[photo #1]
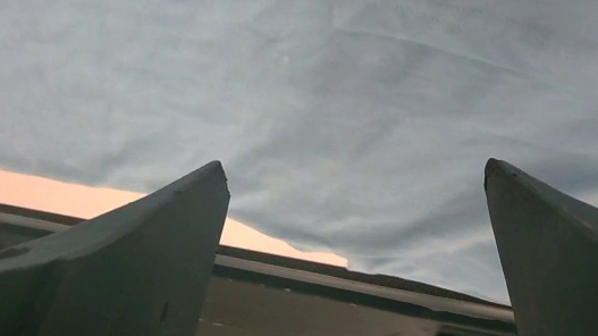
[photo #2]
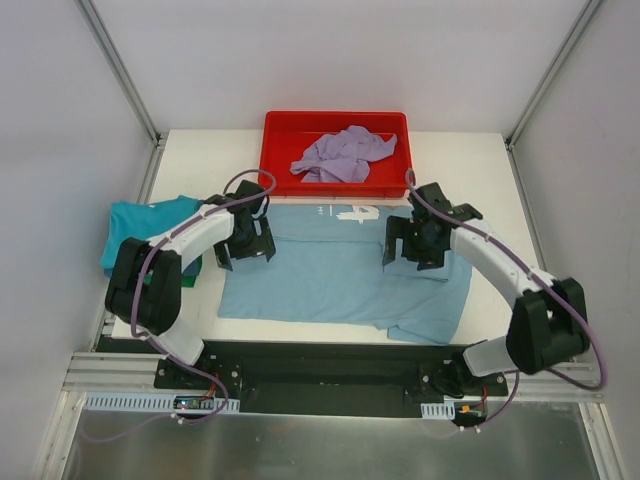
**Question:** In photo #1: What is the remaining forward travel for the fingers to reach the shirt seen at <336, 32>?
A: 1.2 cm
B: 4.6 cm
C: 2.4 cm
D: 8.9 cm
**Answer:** D

